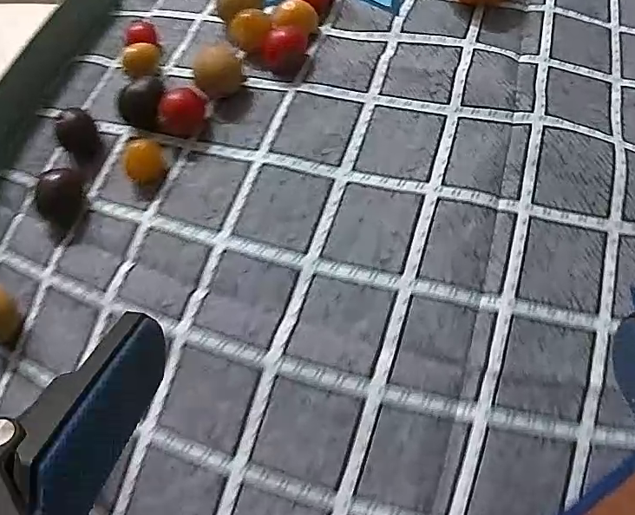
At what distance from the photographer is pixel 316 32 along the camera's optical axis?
26.5cm

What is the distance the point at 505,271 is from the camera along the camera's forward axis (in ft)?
0.64

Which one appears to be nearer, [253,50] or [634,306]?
[634,306]

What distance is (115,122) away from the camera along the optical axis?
26.3cm

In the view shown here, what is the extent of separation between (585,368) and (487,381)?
0.121 feet

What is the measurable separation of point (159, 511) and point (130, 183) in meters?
0.15

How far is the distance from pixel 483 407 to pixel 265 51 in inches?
7.54

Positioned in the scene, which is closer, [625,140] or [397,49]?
[625,140]

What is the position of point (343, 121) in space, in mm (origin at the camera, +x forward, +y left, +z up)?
(238, -11, 62)

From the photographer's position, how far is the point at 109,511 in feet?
0.60

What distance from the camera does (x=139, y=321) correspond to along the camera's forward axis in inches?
4.24

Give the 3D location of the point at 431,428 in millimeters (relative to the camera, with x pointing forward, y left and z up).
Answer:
(177, -38, -61)

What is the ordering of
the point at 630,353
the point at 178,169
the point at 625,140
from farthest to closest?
the point at 178,169 > the point at 625,140 > the point at 630,353

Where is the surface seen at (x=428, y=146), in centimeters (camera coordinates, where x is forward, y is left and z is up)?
(22.5, -4.8, 4.8)

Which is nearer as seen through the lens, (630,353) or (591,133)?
(630,353)

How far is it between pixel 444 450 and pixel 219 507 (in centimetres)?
8.3

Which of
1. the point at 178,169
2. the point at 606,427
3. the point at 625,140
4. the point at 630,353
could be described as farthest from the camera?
the point at 178,169

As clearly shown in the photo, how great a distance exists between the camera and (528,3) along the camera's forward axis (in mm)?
250

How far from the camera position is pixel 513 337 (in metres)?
0.18

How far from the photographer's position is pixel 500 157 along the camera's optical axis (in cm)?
21.5

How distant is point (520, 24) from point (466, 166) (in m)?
0.10

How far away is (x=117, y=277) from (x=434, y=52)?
7.23 inches

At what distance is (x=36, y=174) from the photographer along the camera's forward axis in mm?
258
